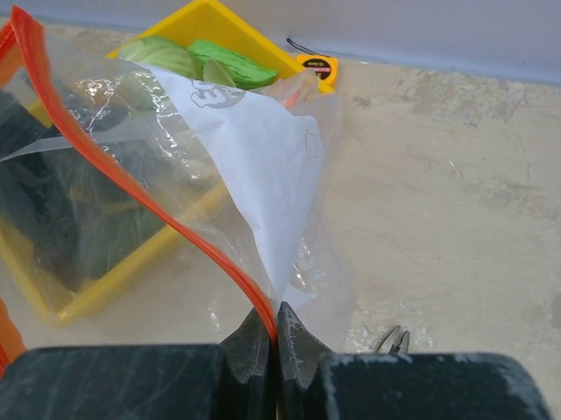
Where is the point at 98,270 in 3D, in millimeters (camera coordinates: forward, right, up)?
(351, -169, -57)

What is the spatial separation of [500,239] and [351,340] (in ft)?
0.66

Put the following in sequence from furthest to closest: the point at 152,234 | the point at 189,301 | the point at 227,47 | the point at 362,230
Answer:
the point at 227,47, the point at 362,230, the point at 189,301, the point at 152,234

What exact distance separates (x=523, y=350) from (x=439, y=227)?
143mm

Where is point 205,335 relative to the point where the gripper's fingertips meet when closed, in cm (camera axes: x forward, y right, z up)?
(23.6, -7.3, -8.9)

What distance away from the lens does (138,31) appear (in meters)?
0.57

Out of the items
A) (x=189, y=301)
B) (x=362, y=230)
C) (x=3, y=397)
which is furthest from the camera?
(x=362, y=230)

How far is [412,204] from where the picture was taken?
0.43 meters

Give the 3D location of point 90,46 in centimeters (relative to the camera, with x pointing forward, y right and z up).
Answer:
(55.6, -27.9, 24.0)

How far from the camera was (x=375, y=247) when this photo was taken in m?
0.41

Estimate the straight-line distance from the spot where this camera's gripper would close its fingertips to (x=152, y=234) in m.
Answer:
0.26

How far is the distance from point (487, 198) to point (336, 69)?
0.799 ft

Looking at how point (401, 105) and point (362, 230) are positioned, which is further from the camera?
point (401, 105)

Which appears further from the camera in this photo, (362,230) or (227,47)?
(227,47)

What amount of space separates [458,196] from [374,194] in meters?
0.10

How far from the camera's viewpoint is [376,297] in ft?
1.28

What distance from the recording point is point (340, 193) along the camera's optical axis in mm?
442

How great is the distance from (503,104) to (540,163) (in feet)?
0.30

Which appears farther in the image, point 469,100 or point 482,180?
point 469,100

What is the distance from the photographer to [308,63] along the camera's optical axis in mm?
499

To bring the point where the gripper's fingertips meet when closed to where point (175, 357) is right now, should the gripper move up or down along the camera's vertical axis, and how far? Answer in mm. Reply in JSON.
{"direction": "up", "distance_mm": 25}

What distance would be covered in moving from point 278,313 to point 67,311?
0.29 metres

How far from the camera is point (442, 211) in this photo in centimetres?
42.8

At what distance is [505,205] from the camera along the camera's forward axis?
42.8 centimetres

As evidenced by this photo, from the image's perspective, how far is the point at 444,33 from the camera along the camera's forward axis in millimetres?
491

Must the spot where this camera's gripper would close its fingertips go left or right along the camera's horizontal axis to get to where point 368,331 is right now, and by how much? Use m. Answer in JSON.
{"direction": "right", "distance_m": 0.091}

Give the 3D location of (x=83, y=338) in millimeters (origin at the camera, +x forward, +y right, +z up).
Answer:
(383, -201, -131)
